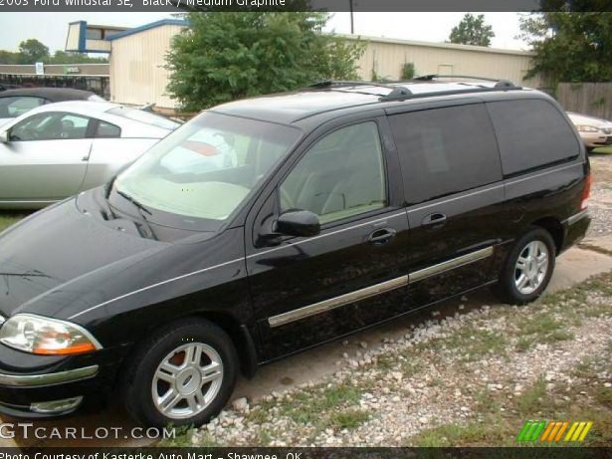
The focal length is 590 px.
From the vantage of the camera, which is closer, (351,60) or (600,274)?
(600,274)

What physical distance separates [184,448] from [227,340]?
0.60 meters

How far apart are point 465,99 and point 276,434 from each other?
110 inches

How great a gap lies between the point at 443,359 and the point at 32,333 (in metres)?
2.60

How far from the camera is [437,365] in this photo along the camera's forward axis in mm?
3963

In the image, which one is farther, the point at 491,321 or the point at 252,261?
the point at 491,321

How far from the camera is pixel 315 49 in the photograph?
14.4 meters

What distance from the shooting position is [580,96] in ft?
76.2

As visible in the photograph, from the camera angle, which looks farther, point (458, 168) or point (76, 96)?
point (76, 96)

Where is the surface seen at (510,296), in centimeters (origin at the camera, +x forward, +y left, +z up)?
(485, -169, -55)

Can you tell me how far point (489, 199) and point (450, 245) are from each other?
503mm

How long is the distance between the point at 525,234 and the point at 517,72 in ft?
81.7

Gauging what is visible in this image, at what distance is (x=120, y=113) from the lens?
7.54 meters

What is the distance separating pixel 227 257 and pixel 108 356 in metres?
0.79

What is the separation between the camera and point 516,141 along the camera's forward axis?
15.2ft

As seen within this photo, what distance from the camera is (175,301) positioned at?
3.00 metres

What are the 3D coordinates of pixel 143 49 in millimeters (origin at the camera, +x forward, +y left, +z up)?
(23008, 6376, 7079)

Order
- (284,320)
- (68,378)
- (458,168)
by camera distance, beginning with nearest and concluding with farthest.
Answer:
(68,378), (284,320), (458,168)

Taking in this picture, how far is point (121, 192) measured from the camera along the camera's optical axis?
12.9 feet

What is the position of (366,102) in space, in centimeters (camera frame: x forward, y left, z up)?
(400, -41, 87)

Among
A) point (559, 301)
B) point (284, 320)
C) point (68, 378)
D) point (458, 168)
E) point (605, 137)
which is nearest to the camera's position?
point (68, 378)

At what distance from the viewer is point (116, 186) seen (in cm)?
408

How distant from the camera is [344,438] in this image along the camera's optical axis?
3.18 metres
